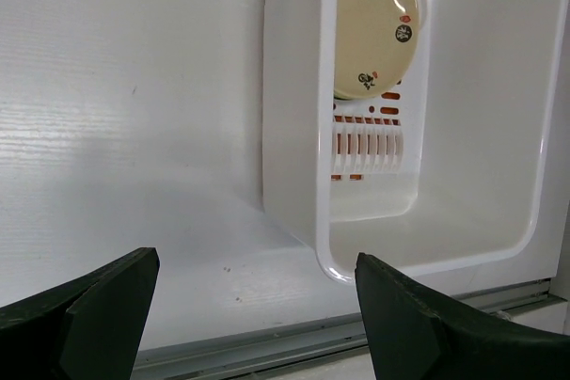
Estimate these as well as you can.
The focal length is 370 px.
The approach-axis offset between the TCP and the cream plate at pixel (374, 40) is 31 cm.
Along where the gripper points, the separation between its tips and the metal rail at pixel (250, 351) is 9 cm.
From the lens, the plastic bin at pixel (292, 158) is about 31 cm away.
Relative to the end effector, the metal rail at pixel (250, 351) falls on the left.
